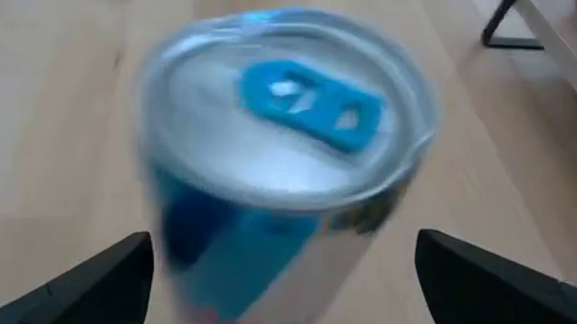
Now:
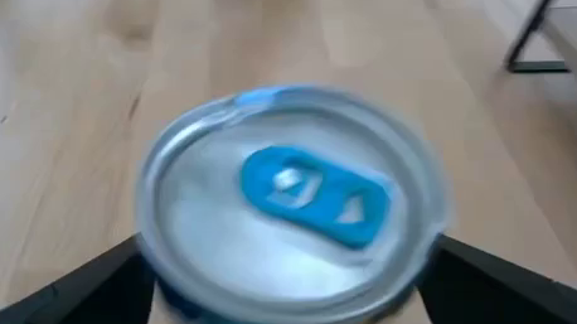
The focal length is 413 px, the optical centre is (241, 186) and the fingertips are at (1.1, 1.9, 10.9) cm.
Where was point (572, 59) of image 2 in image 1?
[545, 34]
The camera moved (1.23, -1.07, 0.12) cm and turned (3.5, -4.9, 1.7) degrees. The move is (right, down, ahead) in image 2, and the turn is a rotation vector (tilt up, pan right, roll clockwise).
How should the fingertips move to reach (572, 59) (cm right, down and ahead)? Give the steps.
Match in image 1: (545, 34)
Lens distortion: small
Without the rotation = (545, 34) rotated by (-3.5, 4.9, -1.7) degrees = (591, 43)
Disparity in x = 591 − 572 = 19 px
Pixels from centre = 591 − 241 = 350 px
Depth = (focal length × move right − pixels from centre × move ahead) / disparity = (413 × 1.23 − 350 × 0.12) / 19 = (507.99 − 42) / 19 = 465.99 / 19 = 24.5 cm
Right of the camera ≈ 19.9 cm
Down from the camera ≈ -7.6 cm
Offset = (right, down, depth) − fingertips = (19.9, -7.6, 24.5) − (1.1, 1.9, 10.9) = (18.8, -9.5, 13.6) cm
Would closing now pinch that exact spot? no
